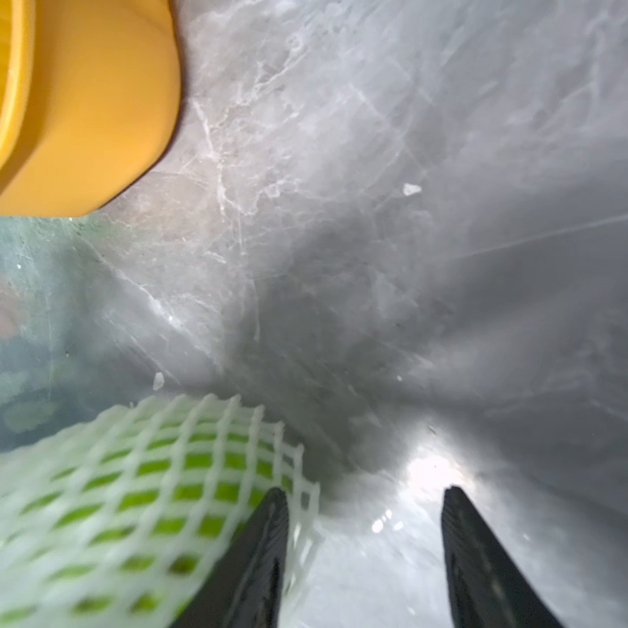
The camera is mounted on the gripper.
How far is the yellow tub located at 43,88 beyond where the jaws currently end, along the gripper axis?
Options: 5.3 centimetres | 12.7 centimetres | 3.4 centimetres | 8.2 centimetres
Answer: 8.2 centimetres
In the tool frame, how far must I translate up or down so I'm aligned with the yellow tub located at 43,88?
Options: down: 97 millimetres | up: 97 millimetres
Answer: up: 97 millimetres
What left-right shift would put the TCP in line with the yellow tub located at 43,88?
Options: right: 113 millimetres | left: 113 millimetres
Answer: left: 113 millimetres
